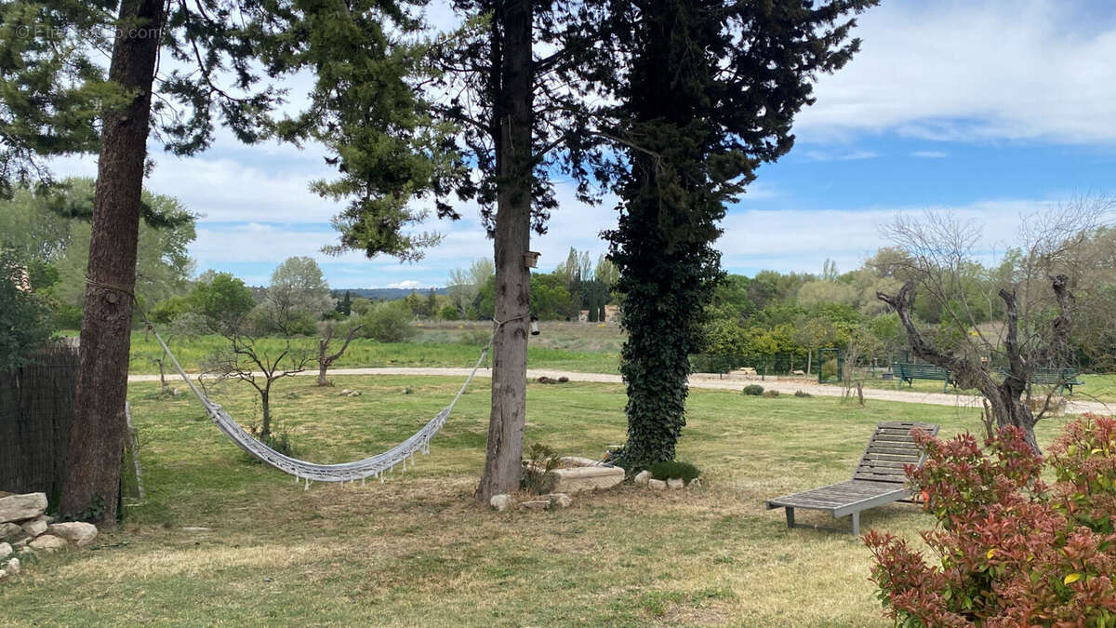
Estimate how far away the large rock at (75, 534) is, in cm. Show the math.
Endpoints: (48, 530), (97, 536)
Actual span ≈ 38.8 cm
Span in pixels = √((97 - 48)² + (536 - 530)²) = 49 px
Focal length ≈ 750 px
Depth = focal length × actual span / span in pixels = 750 × 38.8 / 49 = 593.9 cm
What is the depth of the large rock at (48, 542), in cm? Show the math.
Endpoints: (28, 543), (68, 543)
Actual span ≈ 29.6 cm
Span in pixels = 68 - 28 = 40 px
Depth = focal length × actual span / span in pixels = 750 × 29.6 / 40 = 555.0 cm
